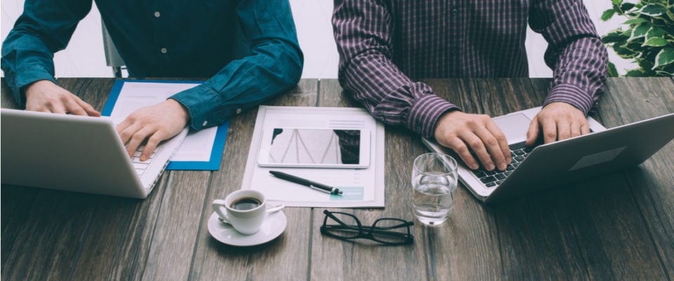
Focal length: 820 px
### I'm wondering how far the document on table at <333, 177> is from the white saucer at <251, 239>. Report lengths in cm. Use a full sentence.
The white saucer at <251, 239> and the document on table at <333, 177> are 19.9 cm apart.

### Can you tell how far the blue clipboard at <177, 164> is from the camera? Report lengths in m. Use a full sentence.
Relative to the camera, the blue clipboard at <177, 164> sits at a depth of 1.381 m.

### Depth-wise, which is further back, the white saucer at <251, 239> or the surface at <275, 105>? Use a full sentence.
Between the white saucer at <251, 239> and the surface at <275, 105>, the one lying at greater depth is the surface at <275, 105>.

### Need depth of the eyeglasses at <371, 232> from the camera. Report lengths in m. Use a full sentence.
The eyeglasses at <371, 232> has a depth from the camera of 1.234 m.

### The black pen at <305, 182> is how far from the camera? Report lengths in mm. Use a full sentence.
The distance from the camera to the black pen at <305, 182> is 1334 mm.

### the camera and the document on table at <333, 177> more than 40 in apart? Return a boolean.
True

